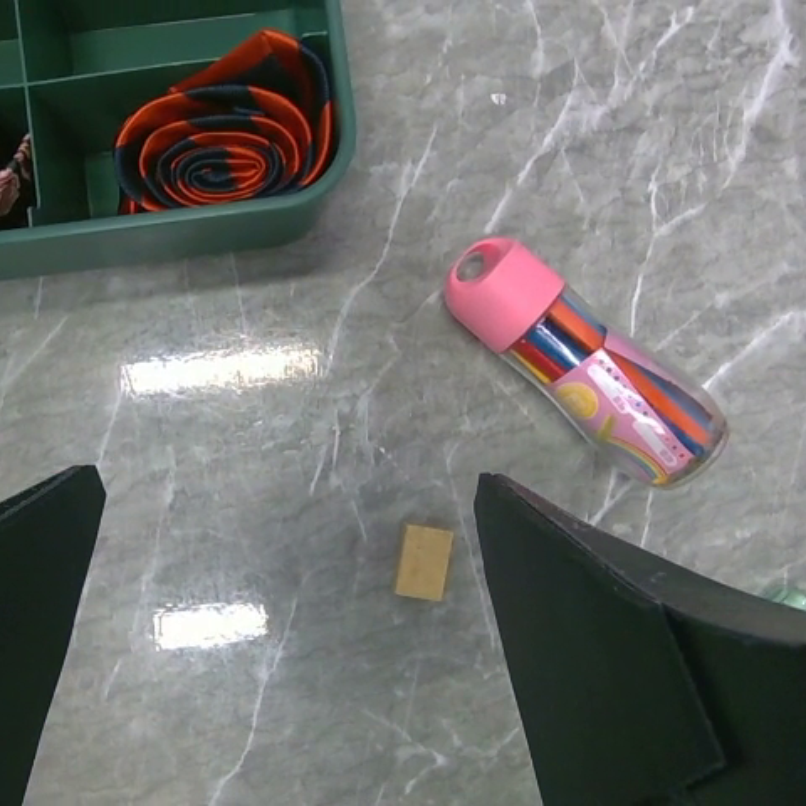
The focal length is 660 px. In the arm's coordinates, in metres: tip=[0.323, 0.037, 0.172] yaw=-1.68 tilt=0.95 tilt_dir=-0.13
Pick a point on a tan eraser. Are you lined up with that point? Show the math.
Tan eraser: at (425, 546)
Spot straight below the gripper: (293, 468)
Gap right in the picture ≈ 0.061 m
Gap up in the picture ≈ -0.035 m
Picture right, in the arm's axes = (cos(yaw), sin(yaw)) = (cos(-1.68), sin(-1.68)) = (-0.109, -0.994)
Picture up, in the arm's axes = (-sin(yaw), cos(yaw)) = (0.994, -0.109)
Move = gap right * picture right + gap up * picture up = 0.061 * (-0.109, -0.994) + (-0.035) * (0.994, -0.109) = (-0.041, -0.057) m
Goal = tip + move = (0.323, 0.037) + (-0.041, -0.057) = (0.282, -0.020) m
Distance to move = sqrt((-0.041)^2 + (-0.057)^2) = 0.070 m
Lined up (within 0.02 m)? 0.070 >= 0.02, so no
